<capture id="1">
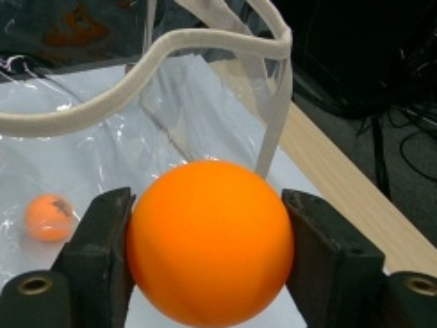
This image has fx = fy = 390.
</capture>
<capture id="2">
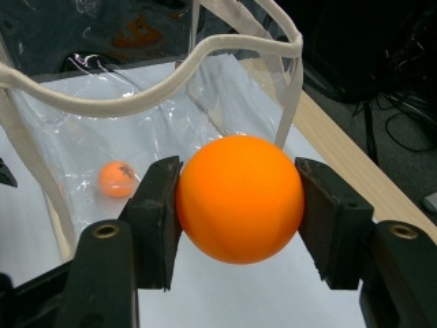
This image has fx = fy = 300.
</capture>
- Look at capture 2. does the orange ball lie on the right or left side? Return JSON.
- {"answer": "left"}
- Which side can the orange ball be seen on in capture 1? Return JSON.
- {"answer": "left"}
